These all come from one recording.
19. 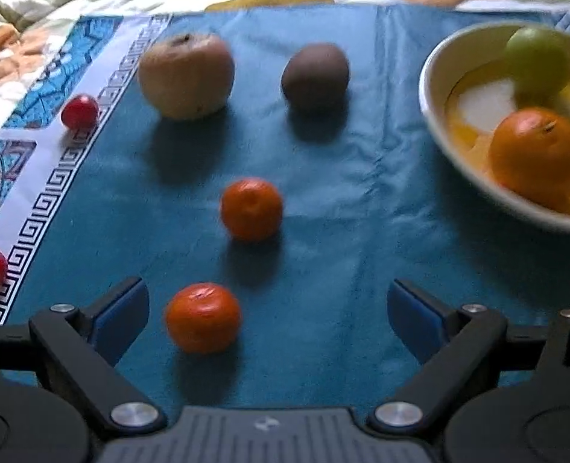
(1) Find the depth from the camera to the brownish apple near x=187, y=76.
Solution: 291 mm
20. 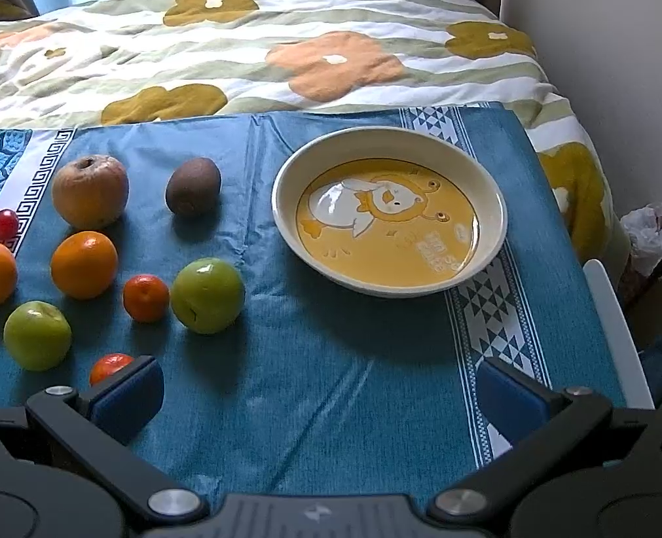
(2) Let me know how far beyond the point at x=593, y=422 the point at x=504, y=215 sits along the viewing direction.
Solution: 310 mm
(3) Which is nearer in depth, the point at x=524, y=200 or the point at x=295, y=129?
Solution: the point at x=524, y=200
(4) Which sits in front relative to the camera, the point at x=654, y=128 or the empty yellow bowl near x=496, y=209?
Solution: the empty yellow bowl near x=496, y=209
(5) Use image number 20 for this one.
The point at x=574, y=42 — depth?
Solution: 1030 mm
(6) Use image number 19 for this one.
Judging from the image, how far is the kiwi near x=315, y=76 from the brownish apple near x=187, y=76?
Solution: 89 mm
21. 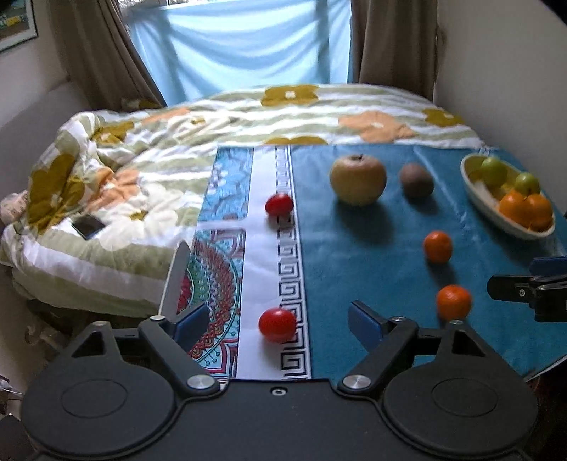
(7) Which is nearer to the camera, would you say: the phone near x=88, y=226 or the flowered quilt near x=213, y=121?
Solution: the phone
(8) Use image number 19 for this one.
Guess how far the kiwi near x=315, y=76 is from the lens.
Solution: 296 mm
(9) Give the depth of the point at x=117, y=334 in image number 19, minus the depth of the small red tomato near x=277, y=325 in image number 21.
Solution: -107 mm
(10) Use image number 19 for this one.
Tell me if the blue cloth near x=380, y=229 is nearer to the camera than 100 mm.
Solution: no
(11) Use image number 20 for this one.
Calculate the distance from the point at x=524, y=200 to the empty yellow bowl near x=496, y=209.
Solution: 62 mm
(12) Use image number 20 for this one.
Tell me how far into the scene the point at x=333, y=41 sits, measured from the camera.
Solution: 1000 mm
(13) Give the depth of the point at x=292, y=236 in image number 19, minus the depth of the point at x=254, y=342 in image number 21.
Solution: 39 mm
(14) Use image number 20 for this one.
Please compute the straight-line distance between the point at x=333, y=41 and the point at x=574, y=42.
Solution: 619 mm
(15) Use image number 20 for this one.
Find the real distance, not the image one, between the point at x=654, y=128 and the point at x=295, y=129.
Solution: 776 mm
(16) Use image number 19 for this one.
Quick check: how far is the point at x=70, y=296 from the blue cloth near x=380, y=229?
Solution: 194 mm
